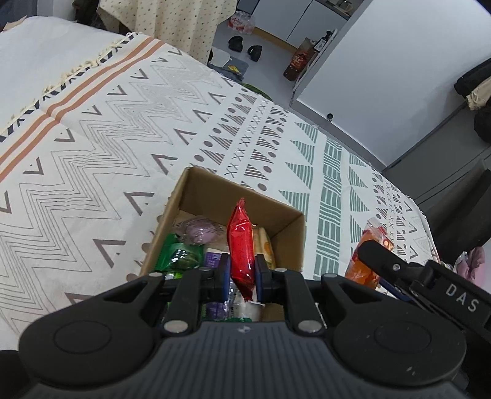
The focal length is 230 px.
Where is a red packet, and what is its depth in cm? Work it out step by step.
Location: (241, 236)
Endpoints: (229, 250), (253, 249)
Size in the image = sqrt((253 - 229)^2 + (250 - 249)^2) = 24 px
Actual size: about 1.6 cm
Distance = focal length * actual size / size in the image = 230 * 1.6 / 24 = 15.3 cm
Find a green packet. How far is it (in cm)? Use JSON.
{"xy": [176, 256], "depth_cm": 23.8}
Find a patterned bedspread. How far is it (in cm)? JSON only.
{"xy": [92, 147], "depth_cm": 30.5}
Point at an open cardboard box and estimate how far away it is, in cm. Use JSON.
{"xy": [215, 190], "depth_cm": 26.4}
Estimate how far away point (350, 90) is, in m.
1.210
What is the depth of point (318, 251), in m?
0.385
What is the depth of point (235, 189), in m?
0.256
